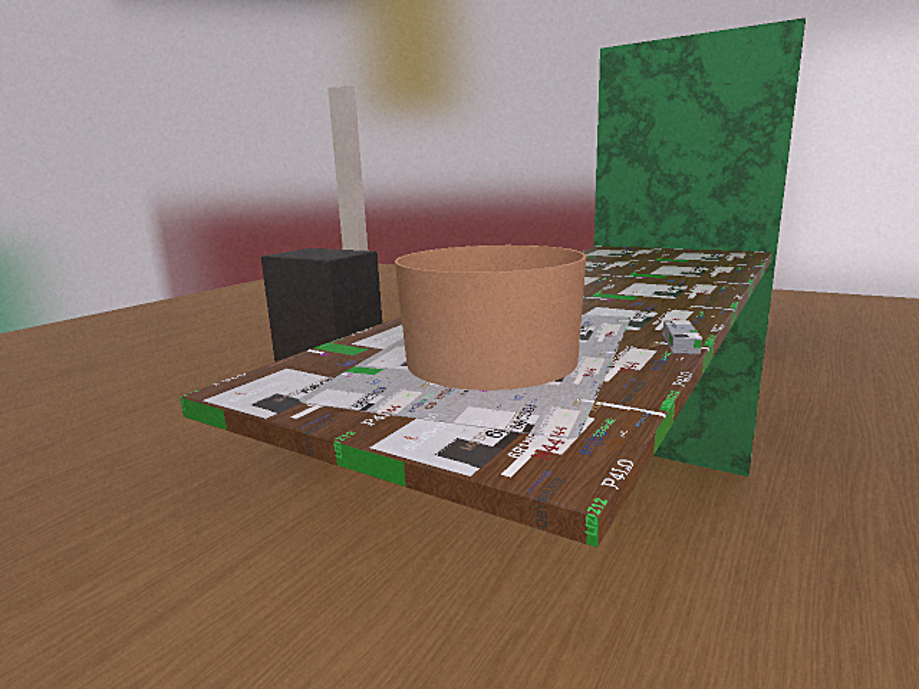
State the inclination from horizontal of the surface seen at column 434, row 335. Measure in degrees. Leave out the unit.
87
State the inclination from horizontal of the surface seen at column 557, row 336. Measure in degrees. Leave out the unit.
87
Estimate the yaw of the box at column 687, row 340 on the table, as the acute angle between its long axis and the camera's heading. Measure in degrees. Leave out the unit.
11
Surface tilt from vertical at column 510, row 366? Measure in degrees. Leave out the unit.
3
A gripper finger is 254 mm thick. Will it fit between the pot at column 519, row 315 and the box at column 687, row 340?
No.
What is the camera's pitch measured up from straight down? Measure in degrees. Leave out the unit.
73
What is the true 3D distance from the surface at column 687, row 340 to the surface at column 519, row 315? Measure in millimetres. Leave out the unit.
274
